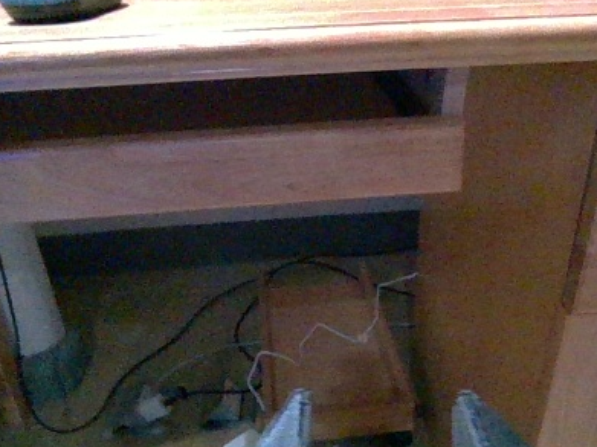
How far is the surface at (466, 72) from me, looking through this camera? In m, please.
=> 0.386
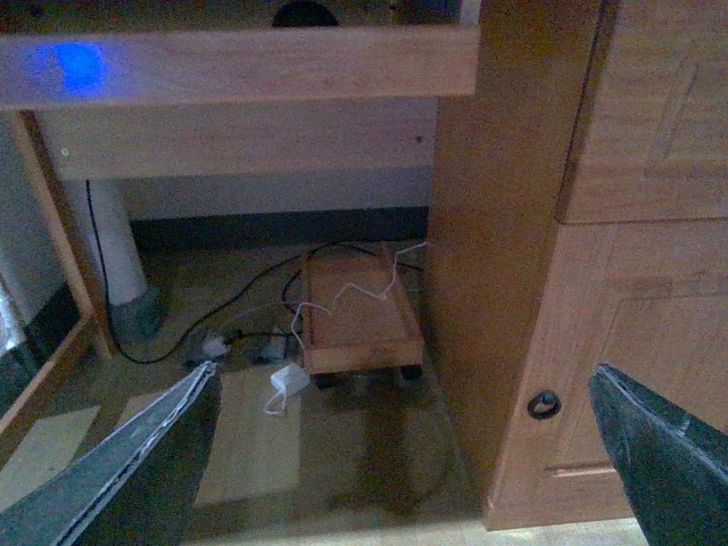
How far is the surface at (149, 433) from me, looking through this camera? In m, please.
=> 0.075
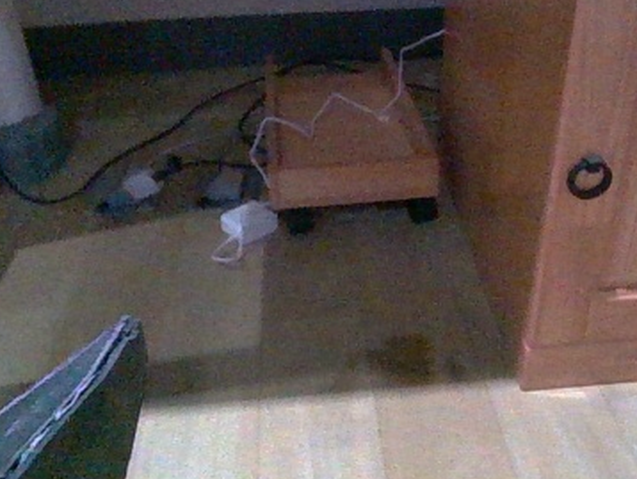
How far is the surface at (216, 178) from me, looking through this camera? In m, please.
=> 1.268
